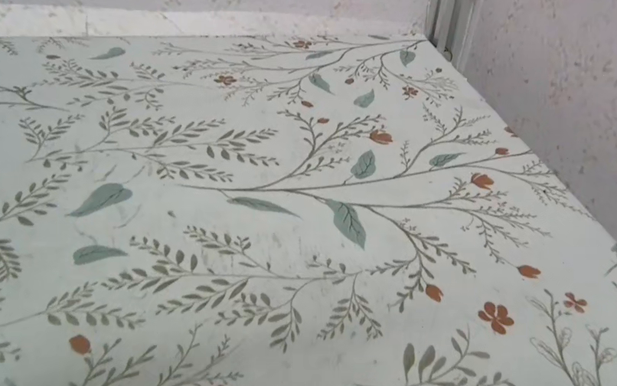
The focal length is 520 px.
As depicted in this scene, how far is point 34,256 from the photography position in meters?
0.25

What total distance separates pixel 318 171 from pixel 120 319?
0.14 m

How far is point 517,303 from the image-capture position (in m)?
0.24

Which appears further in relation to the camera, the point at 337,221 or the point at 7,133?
the point at 7,133

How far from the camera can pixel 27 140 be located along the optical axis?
1.062 ft

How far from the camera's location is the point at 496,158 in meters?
0.34

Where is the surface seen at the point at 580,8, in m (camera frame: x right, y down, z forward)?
(0.207, -0.130, 0.364)

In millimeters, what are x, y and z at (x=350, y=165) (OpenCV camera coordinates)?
(28, -16, 323)

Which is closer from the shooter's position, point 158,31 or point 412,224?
point 412,224

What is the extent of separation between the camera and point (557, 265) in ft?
0.86

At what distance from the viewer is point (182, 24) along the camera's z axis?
1.579 ft

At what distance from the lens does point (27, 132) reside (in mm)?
329

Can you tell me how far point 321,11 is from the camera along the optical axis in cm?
51.8

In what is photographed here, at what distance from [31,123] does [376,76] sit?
0.24 meters

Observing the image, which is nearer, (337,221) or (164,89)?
(337,221)

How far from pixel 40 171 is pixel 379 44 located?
296 mm

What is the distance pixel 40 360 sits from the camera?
8.39 inches

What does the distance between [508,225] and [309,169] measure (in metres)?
0.12

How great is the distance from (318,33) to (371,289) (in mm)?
321

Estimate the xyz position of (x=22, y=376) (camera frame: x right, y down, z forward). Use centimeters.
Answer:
(-10.5, 6.4, 20.8)

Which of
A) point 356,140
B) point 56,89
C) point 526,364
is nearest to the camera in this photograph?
point 526,364

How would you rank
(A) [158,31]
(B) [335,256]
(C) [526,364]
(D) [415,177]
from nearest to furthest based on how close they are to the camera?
(C) [526,364] → (B) [335,256] → (D) [415,177] → (A) [158,31]

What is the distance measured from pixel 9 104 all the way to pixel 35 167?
0.236 feet
